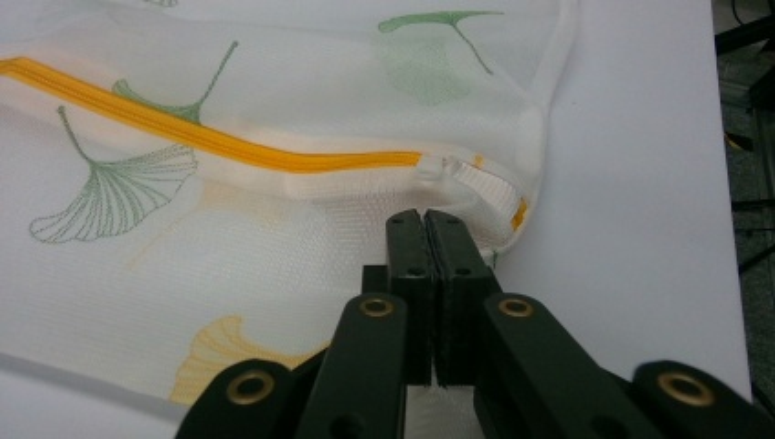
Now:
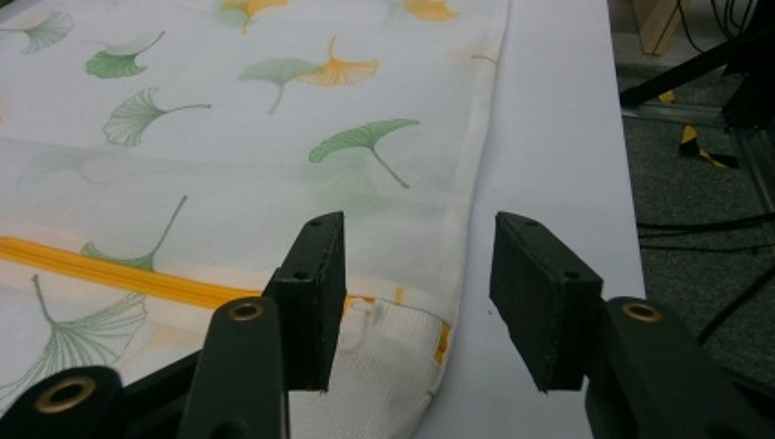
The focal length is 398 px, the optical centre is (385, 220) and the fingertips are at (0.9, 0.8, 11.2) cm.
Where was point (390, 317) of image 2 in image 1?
[468, 173]
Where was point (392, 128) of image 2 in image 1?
[474, 13]
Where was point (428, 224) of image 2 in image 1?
[509, 113]
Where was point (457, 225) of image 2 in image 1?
[539, 121]
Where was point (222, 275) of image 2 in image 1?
[280, 138]
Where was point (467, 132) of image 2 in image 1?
[554, 30]
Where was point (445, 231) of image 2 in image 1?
[525, 125]
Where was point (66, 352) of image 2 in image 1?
[110, 191]
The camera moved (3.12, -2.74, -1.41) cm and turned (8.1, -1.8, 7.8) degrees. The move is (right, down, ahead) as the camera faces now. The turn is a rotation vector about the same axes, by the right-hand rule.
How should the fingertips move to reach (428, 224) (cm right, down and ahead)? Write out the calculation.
Match in image 1: (509, 113)
Lens distortion: small
With the camera's turn undone = (509, 113) rotated by (-8.1, 1.8, -7.8) degrees = (507, 154)
Parallax in x = 507 - 428 = 79 px
Pixels from centre = 507 - 385 = 122 px
Depth = (focal length * move right - pixels from centre * move ahead) / parallax = (398 * 3.12 - 122 * (-1.41)) / 79 = (1241.76 - (-172.02)) / 79 = 1413.78 / 79 = 17.9 cm
Right of the camera = (x - centre x) * depth / focal length = (428 - 385) * 17.9 / 398 = 1.9 cm
Down from the camera = (y - centre y) * depth / focal length = (224 - 220) * 17.9 / 398 = 0.2 cm
From the fingertips = (right, down, depth) - fingertips = (1.9, 0.2, 17.9) - (0.9, 0.8, 11.2) = (1.0, -0.6, 6.7) cm
Between the fingers? no
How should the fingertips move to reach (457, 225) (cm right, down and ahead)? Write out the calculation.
Match in image 1: (539, 121)
Lens distortion: small
With the camera's turn undone = (539, 121) rotated by (-8.1, 1.8, -7.8) degrees = (538, 158)
Parallax in x = 538 - 457 = 81 px
Pixels from centre = 538 - 385 = 153 px
Depth = (focal length * move right - pixels from centre * move ahead) / parallax = (398 * 3.12 - 153 * (-1.41)) / 81 = (1241.76 - (-215.73)) / 81 = 1457.49 / 81 = 18.0 cm
Right of the camera = (x - centre x) * depth / focal length = (457 - 385) * 18.0 / 398 = 3.3 cm
Down from the camera = (y - centre y) * depth / focal length = (225 - 220) * 18.0 / 398 = 0.2 cm
From the fingertips = (right, down, depth) - fingertips = (3.3, 0.2, 18.0) - (0.9, 0.8, 11.2) = (2.4, -0.6, 6.8) cm
Between the fingers? no
